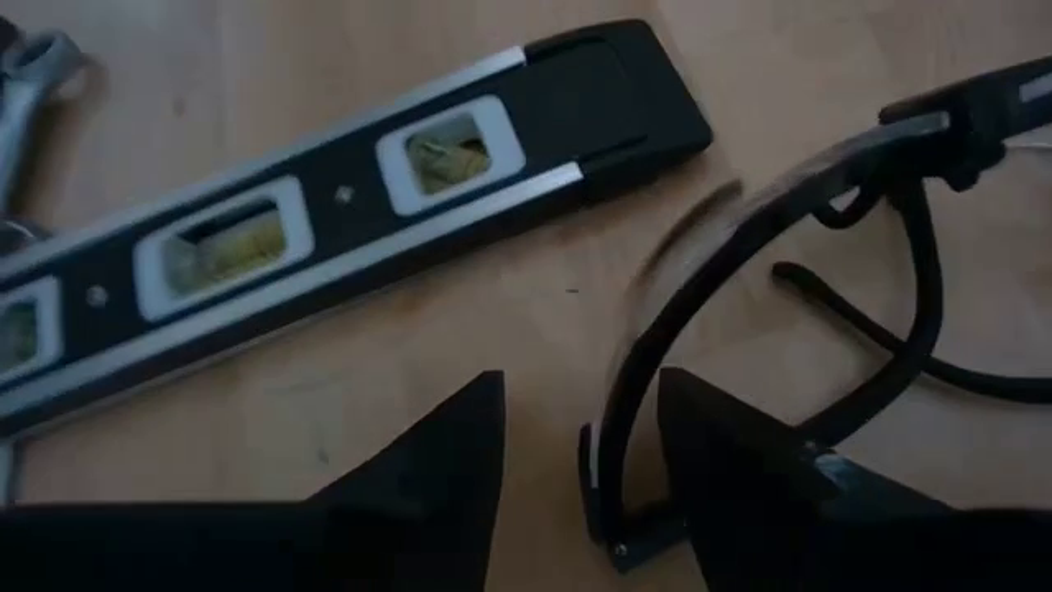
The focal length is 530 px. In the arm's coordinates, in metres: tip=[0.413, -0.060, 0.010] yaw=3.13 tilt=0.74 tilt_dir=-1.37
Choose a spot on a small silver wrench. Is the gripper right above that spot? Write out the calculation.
Small silver wrench: pixel (41, 60)
Where the gripper would land: (583, 402)
Error right in the image ~ -0.174 m
Error up in the image ~ 0.115 m
Image right, in the arm's axes = (cos(yaw), sin(yaw)) = (cos(3.13), sin(3.13)) = (-1.000, 0.012)
Image up, in the arm's axes = (-sin(yaw), cos(yaw)) = (-0.012, -1.000)
Move = error right * image right + error up * image up = -0.174 * (-1.000, 0.012) + 0.115 * (-0.012, -1.000) = (0.173, -0.117) m
Target = tip + move = (0.413, -0.060) + (0.173, -0.117) = (0.586, -0.177) m
Distance to move = sqrt(0.173**2 + (-0.117)**2) = 0.209 m
Lined up (within 0.02 m)? 0.209 >= 0.02, so no
